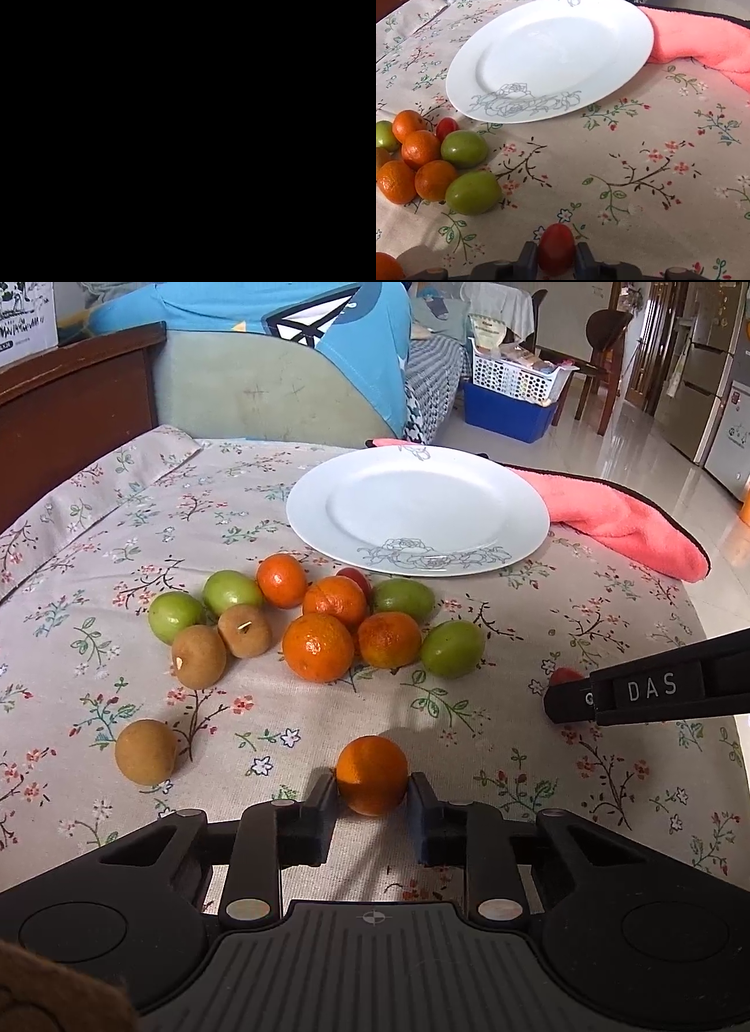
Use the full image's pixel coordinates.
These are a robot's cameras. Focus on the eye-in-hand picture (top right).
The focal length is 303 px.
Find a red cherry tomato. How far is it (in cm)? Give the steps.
Pixel: (555, 248)
Edge pixels: (554, 276), (558, 223)
Size in pixels = √((558 − 554)² + (276 − 223)²) = 53 px
True size ≈ 2.6 cm
Distance = focal length × true size / size in pixels = 303 × 2.6 / 53 = 14.9 cm
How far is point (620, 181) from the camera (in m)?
0.20
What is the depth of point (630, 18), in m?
0.26
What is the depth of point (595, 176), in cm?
20.1
